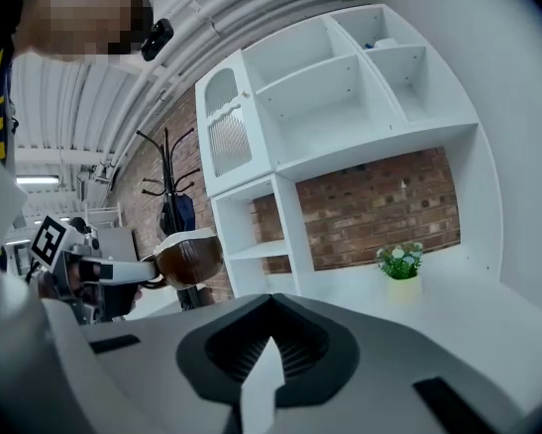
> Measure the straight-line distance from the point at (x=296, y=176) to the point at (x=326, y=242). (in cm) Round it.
36 centimetres.
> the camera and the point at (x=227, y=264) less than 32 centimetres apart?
No.
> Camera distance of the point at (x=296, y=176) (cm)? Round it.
58 centimetres.
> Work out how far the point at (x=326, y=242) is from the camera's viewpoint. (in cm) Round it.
71 centimetres.
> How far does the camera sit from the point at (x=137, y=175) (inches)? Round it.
65 inches.
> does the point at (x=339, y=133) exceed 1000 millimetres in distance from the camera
No.
